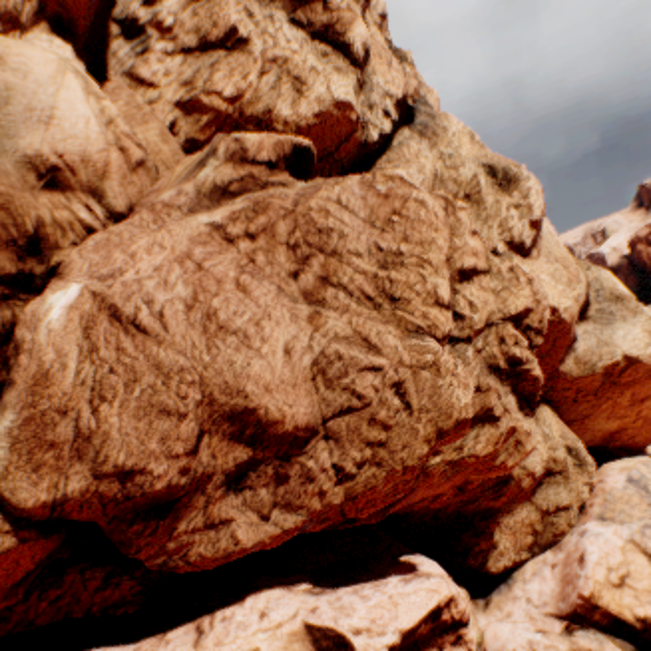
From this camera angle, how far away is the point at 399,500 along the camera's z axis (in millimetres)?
15992

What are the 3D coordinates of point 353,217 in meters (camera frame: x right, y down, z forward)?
(0.70, -2.42, 15.27)

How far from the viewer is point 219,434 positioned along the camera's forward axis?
42.5 feet

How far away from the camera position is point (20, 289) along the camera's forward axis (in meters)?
13.5

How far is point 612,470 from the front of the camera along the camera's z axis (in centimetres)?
2112

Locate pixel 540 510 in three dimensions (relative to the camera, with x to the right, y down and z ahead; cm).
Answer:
(718, 620, 2015)

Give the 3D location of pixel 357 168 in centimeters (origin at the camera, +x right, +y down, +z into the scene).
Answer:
(110, -492, 2120)

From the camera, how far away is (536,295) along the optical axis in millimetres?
17607

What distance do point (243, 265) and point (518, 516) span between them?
40.8ft

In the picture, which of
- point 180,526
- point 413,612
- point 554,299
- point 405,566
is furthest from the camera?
point 554,299

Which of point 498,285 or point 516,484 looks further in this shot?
point 516,484

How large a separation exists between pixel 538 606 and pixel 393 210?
1265cm

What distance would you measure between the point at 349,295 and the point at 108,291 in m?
5.00

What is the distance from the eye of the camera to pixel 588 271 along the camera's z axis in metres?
21.2

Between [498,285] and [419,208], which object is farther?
[498,285]

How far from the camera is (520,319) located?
17330mm

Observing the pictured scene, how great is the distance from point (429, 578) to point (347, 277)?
26.1ft

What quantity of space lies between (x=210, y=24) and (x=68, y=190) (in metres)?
7.11

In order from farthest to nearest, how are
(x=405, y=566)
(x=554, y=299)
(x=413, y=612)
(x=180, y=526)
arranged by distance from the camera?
1. (x=554, y=299)
2. (x=405, y=566)
3. (x=413, y=612)
4. (x=180, y=526)

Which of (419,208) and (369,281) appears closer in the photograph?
(369,281)

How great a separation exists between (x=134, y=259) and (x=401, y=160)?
34.4ft

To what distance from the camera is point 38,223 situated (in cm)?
1415

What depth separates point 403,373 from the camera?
1377 centimetres
